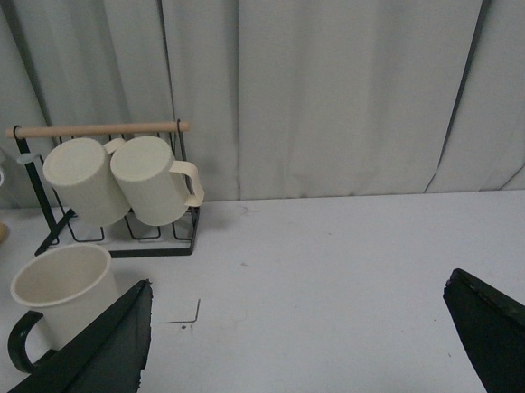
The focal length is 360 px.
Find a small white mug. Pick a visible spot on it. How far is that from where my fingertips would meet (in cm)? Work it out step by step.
Where the fingertips would meet: pixel (283, 282), depth ~ 10.0 cm
Small white mug: pixel (77, 167), depth ~ 42.2 cm
Ahead = object depth - fingertip depth = 42.2 - 10.0 = 32.2 cm
Right of the fingertips ~ -21.8 cm
Down from the fingertips ~ -6.2 cm
Straight-line distance = sqrt(ahead**2 + right**2 + down**2) = sqrt(32.2**2 + (-21.8)**2 + (-6.2)**2) = 39.4 cm
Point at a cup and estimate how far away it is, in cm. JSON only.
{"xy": [149, 174], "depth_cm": 41.7}
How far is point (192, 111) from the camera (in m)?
0.536
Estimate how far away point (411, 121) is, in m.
0.556
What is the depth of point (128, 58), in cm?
48.3
